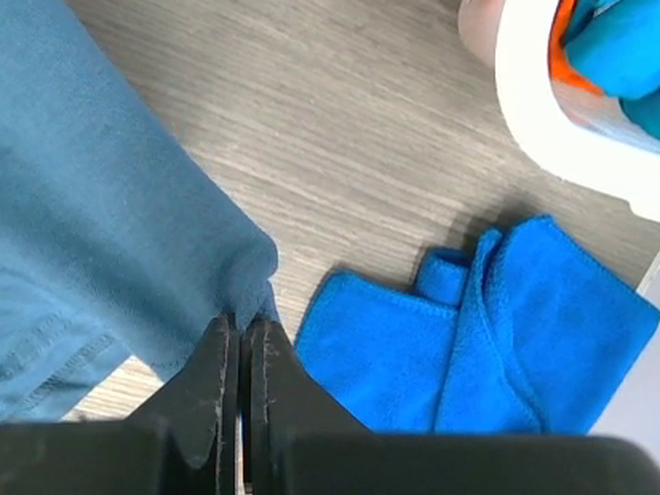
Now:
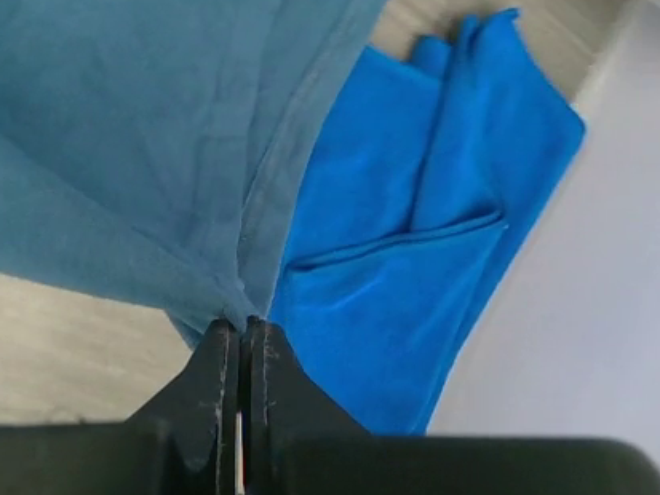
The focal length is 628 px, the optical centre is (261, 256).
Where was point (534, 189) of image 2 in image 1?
[593, 391]
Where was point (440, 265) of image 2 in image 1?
out of view
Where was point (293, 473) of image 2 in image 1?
on the gripper
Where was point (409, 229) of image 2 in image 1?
hidden
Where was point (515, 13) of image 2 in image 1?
[547, 216]
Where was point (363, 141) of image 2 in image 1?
[365, 375]
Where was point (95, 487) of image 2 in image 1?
on the gripper
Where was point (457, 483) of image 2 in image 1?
on the gripper
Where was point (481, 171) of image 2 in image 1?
[515, 395]
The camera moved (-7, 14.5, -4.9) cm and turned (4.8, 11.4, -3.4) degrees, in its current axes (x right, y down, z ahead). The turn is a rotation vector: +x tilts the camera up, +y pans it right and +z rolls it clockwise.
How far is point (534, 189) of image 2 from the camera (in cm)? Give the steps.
In image 1: (593, 391)
Lens distortion: small
Corrected for the turn = (593, 391) rotated by (-4.8, -11.4, 3.4) degrees = (443, 449)
Shift in y = 449 - 189 = 260 px
Pixels from centre = 449 - 256 = 193 px
Depth = (focal length * move down - pixels from centre * move ahead) / shift = (628 * 14.5 - 193 * (-4.9)) / 260 = (9106 - (-945.7)) / 260 = 10051.7 / 260 = 38.7 cm
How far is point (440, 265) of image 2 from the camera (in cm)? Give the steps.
In image 1: out of view, so can't triangulate
Estimated depth ≈ 34.9 cm
